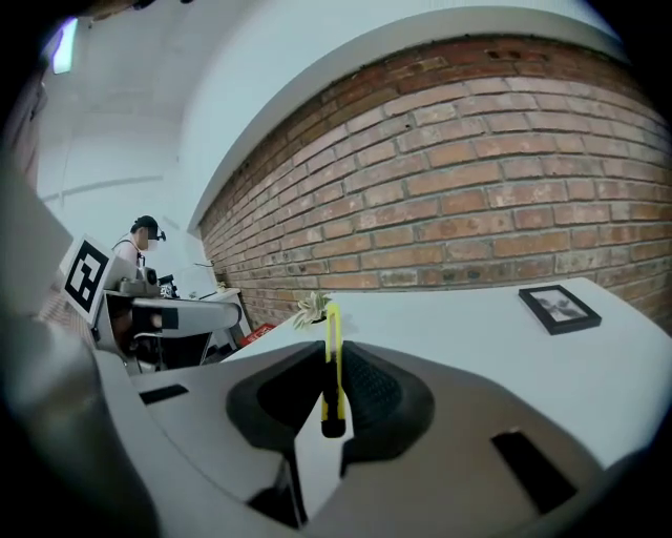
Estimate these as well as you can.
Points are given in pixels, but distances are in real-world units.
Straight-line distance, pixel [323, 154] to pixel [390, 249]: 36.9 cm.
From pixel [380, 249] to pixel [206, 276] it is 118.7 cm.
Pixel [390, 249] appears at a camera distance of 42.2 cm.
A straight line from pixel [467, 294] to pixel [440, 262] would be 10.3 cm long.
